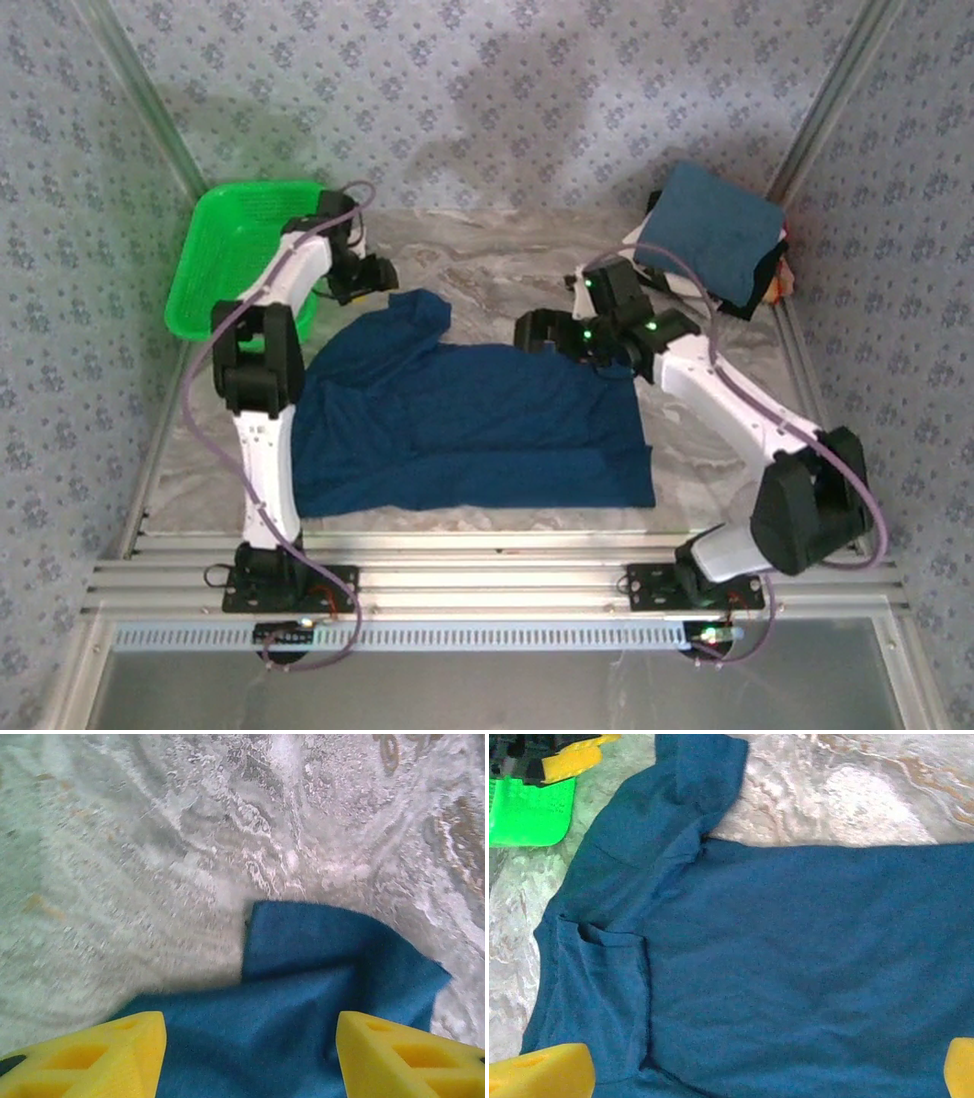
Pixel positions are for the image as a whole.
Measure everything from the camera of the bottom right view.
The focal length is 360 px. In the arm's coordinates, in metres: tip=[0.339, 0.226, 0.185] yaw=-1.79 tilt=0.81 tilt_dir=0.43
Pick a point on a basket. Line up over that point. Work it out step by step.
Basket: pixel (517, 817)
Going straight down, the gripper lands at: (904, 1012)
Error right in the image ~ -0.376 m
Error up in the image ~ 0.208 m
Image right, in the arm's axes = (cos(yaw), sin(yaw)) = (cos(-1.79), sin(-1.79)) = (-0.217, -0.976)
Image up, in the arm's axes = (-sin(yaw), cos(yaw)) = (0.976, -0.217)
Move = error right * image right + error up * image up = -0.376 * (-0.217, -0.976) + 0.208 * (0.976, -0.217) = (0.285, 0.322) m
New position = tip + move = (0.339, 0.226) + (0.285, 0.322) = (0.624, 0.548) m
Length of the move = sqrt(0.285**2 + 0.322**2) = 0.430 m
Lined up before moving (within 0.02 m)? 0.430 >= 0.02, so no
